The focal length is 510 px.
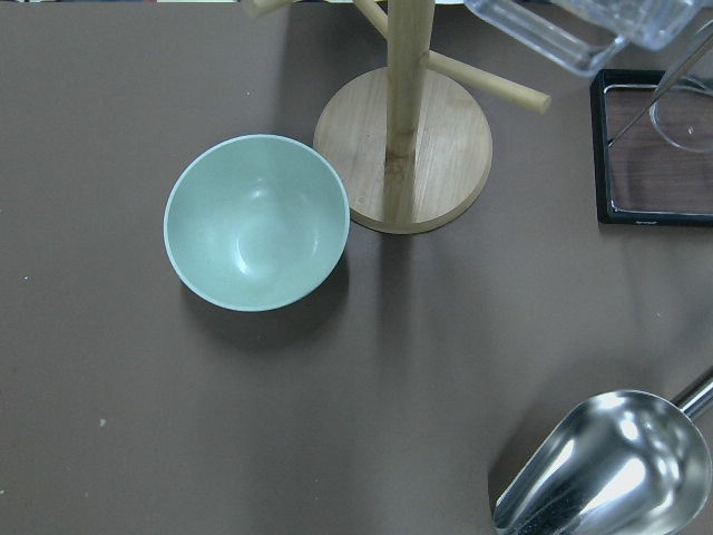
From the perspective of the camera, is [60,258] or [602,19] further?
[60,258]

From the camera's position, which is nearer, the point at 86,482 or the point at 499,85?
the point at 499,85

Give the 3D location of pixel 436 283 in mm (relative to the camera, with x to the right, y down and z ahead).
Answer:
(63, 14, 417)

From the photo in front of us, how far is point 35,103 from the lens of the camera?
1.548ft

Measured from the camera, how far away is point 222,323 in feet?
1.361

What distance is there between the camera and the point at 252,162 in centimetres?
40.6

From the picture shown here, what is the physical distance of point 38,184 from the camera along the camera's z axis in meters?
0.451

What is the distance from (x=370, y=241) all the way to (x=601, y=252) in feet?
0.616

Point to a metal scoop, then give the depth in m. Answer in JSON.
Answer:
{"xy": [607, 467], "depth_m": 0.360}

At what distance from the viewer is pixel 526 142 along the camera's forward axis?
0.445m

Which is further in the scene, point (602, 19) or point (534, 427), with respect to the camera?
point (534, 427)

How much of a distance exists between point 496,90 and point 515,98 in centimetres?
1.2

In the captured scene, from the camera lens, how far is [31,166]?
45.6 cm

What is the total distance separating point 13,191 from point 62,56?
138mm

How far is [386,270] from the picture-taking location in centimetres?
42.1

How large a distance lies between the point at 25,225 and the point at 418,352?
0.351 metres

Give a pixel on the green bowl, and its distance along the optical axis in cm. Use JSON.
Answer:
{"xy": [257, 221], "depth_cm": 42.5}

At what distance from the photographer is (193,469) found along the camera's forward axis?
0.388m

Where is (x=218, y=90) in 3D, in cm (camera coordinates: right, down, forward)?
(-12.6, -15.9, 46.8)

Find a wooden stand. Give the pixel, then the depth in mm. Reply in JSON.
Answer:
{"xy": [406, 145], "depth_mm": 407}
